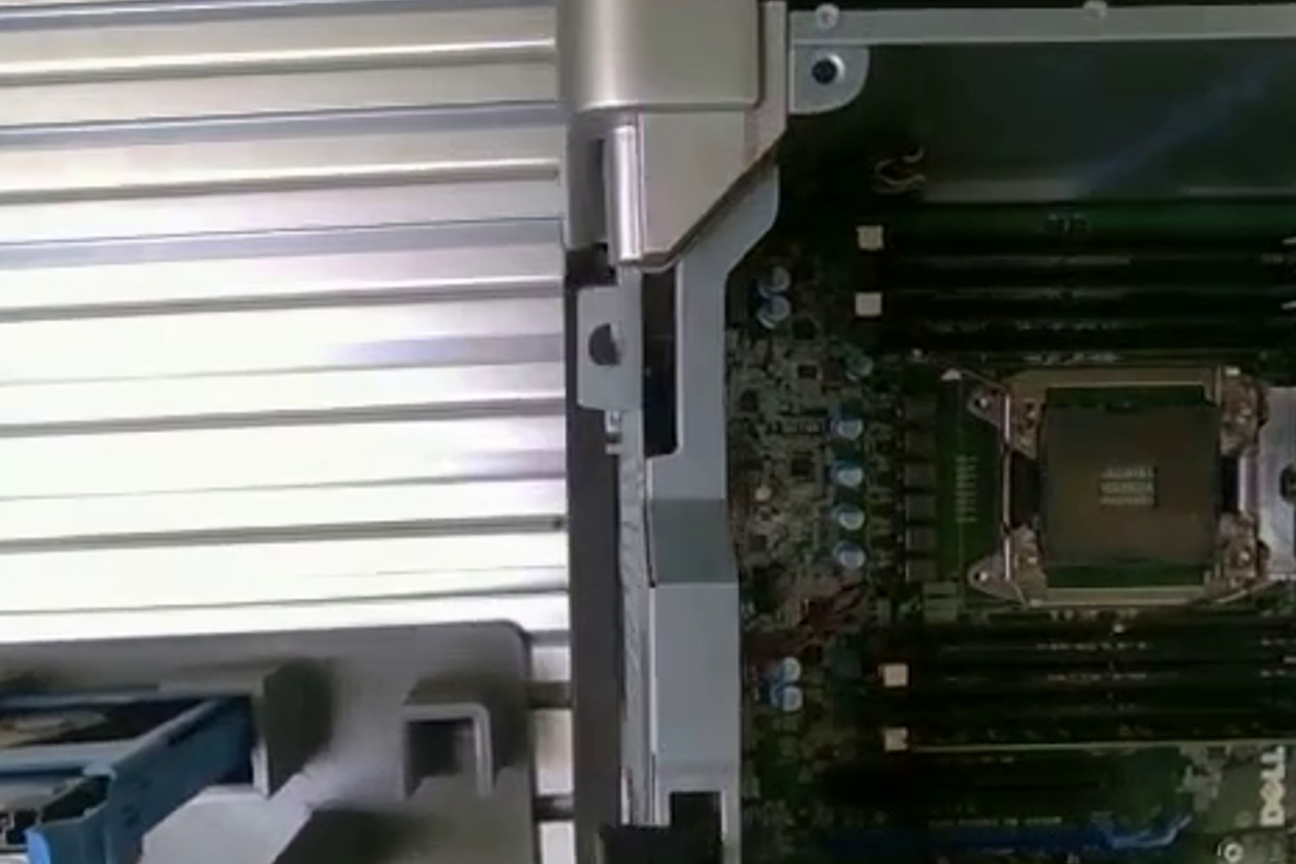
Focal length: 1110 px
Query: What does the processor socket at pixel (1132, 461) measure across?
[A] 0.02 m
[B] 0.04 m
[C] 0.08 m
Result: [C] 0.08 m
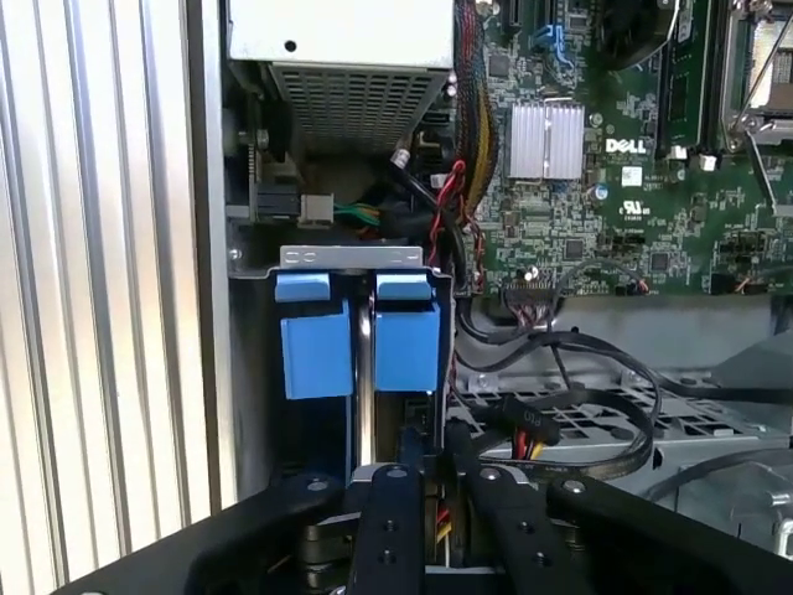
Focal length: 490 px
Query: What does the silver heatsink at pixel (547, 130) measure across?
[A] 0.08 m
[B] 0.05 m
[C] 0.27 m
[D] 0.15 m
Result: [B] 0.05 m
